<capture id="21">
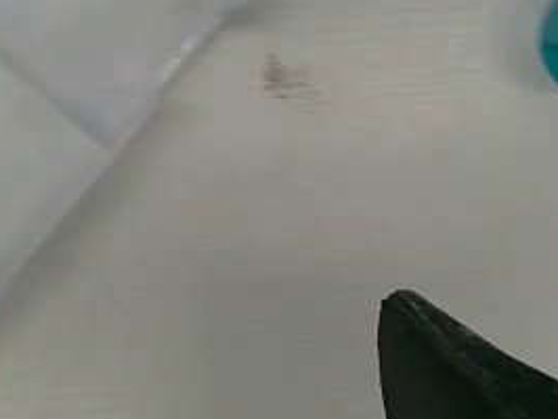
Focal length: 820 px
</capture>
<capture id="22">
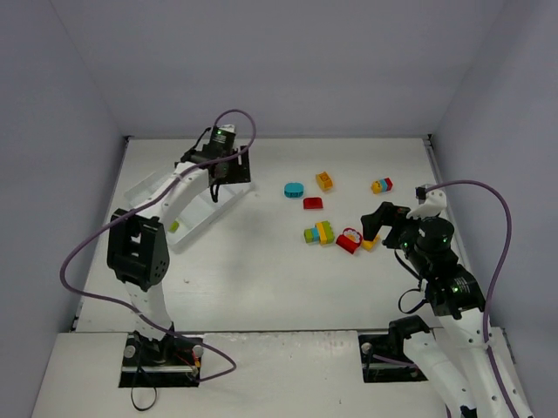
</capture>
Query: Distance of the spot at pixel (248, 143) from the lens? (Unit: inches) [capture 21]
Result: Estimated at 10.7 inches.
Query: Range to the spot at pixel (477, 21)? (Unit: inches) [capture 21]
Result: Estimated at 11.1 inches.
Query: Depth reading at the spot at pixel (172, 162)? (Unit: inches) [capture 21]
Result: Around 10.5 inches.
